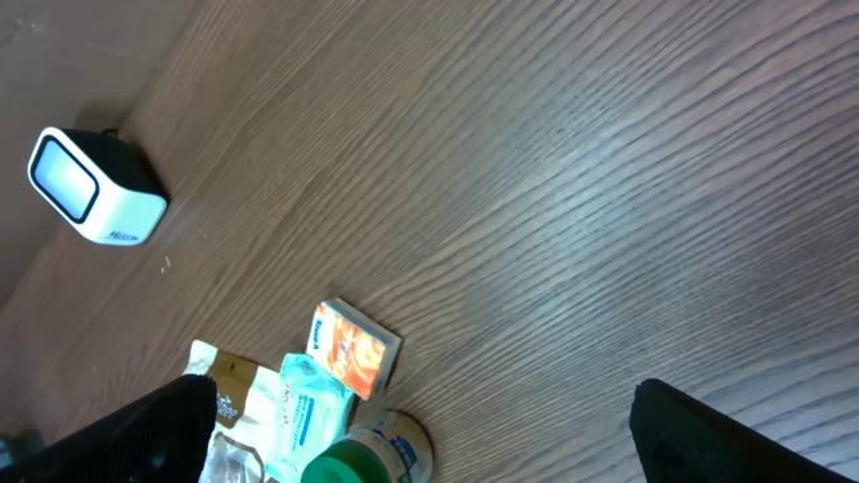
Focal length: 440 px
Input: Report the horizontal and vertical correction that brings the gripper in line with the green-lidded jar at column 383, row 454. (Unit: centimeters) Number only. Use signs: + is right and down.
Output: (-3.1, 19.6)
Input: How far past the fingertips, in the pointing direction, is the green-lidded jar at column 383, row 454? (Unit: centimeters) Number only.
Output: 14.6
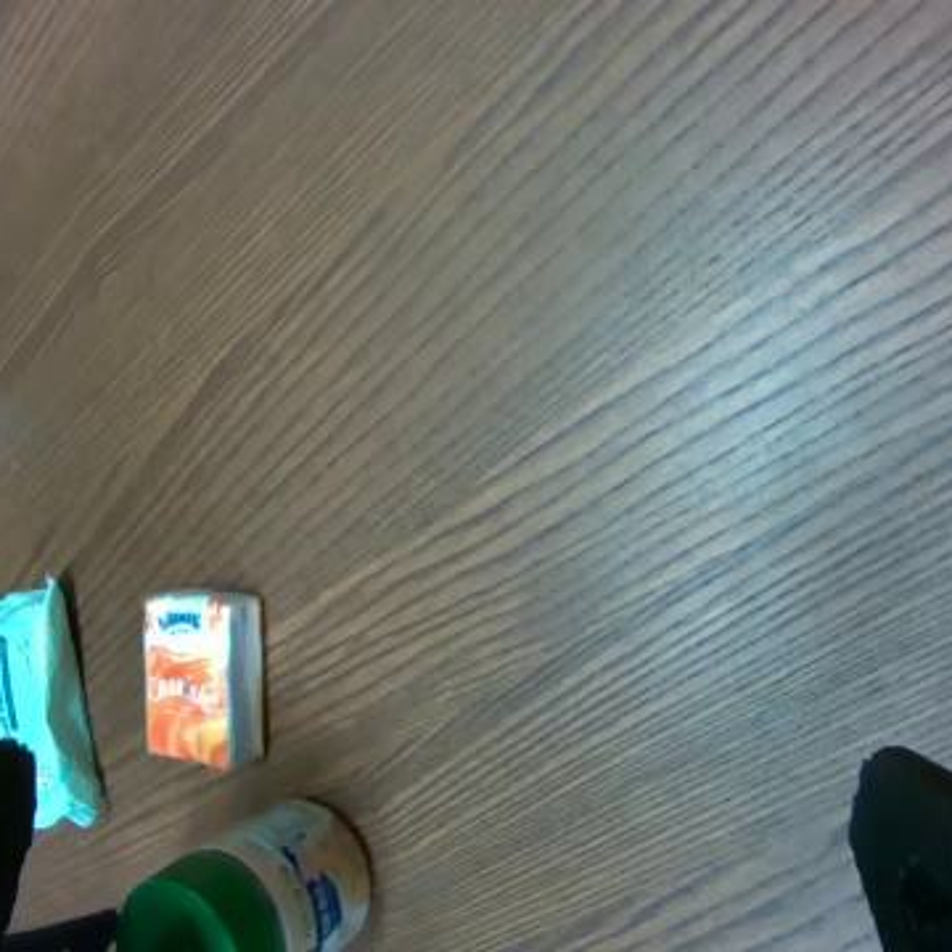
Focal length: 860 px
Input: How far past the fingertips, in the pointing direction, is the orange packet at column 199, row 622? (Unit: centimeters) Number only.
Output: 24.6
